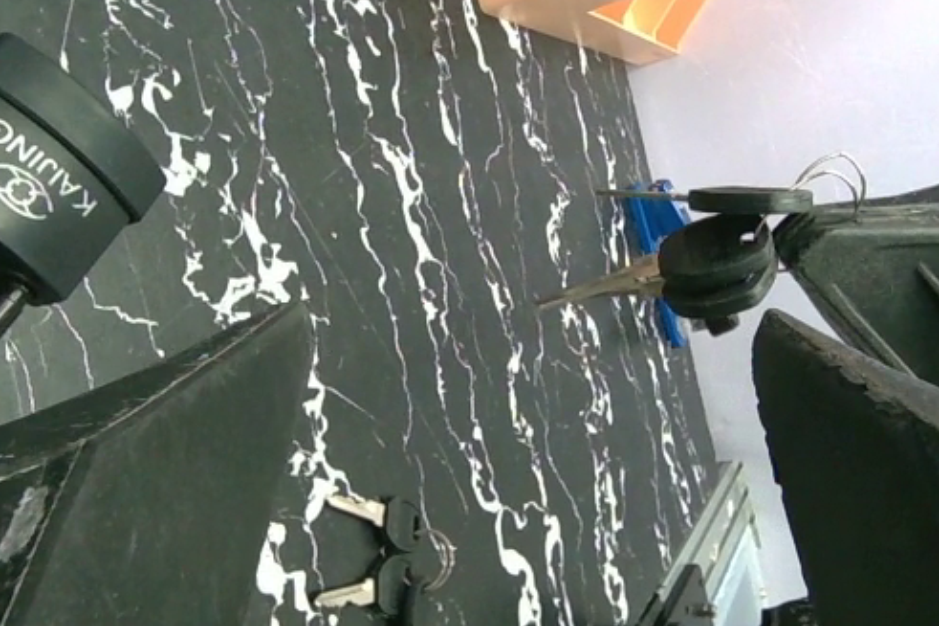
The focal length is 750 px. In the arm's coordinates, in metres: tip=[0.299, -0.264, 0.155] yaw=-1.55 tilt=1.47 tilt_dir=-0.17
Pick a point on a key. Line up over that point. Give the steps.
Key: at (393, 515)
Spot straight below the gripper: (78, 408)
Gap right in the image: about 0.135 m
Gap up in the image: about -0.013 m
Image right, in the arm's axes = (cos(yaw), sin(yaw)) = (cos(-1.55), sin(-1.55)) = (0.021, -1.000)
Image up, in the arm's axes = (-sin(yaw), cos(yaw)) = (1.000, 0.021)
Move = gap right * image right + gap up * image up = 0.135 * (0.021, -1.000) + (-0.013) * (1.000, 0.021) = (-0.010, -0.135) m
Target = tip + move = (0.299, -0.264) + (-0.010, -0.135) = (0.289, -0.399) m
Distance to move = sqrt((-0.010)^2 + (-0.135)^2) = 0.135 m
Lined up already (within 0.02 m)? 0.135 >= 0.02, so no
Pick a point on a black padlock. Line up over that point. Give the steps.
Black padlock: at (44, 175)
Spot straight below the gripper: (78, 408)
Gap right in the image: about -0.042 m
Gap up in the image: about 0.047 m
Image right, in the arm's axes = (cos(yaw), sin(yaw)) = (cos(-1.55), sin(-1.55)) = (0.021, -1.000)
Image up, in the arm's axes = (-sin(yaw), cos(yaw)) = (1.000, 0.021)
Move = gap right * image right + gap up * image up = -0.042 * (0.021, -1.000) + 0.047 * (1.000, 0.021) = (0.046, 0.043) m
Target = tip + move = (0.299, -0.264) + (0.046, 0.043) = (0.345, -0.221) m
Distance to move = sqrt(0.046^2 + 0.043^2) = 0.063 m
Lined up already (within 0.02 m)? 0.063 >= 0.02, so no
